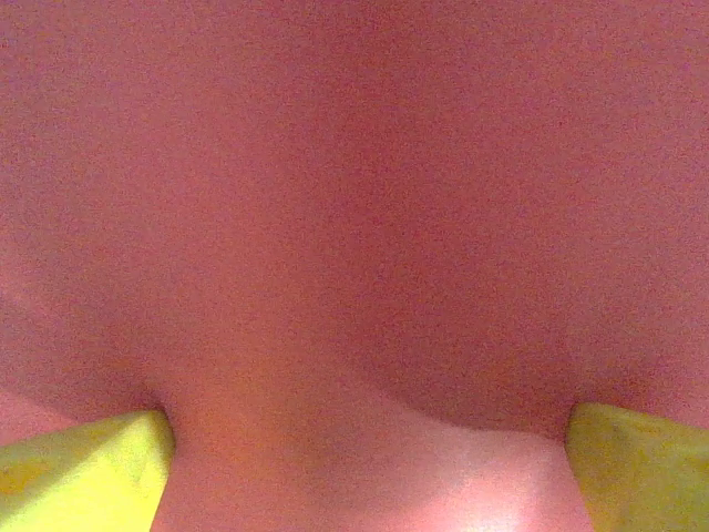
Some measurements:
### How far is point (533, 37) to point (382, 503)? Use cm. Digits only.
9.8

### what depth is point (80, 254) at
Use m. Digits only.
0.076

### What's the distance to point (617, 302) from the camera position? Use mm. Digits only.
80

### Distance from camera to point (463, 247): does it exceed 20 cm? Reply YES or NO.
NO

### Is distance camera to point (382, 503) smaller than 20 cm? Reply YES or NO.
YES

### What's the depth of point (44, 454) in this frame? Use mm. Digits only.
71

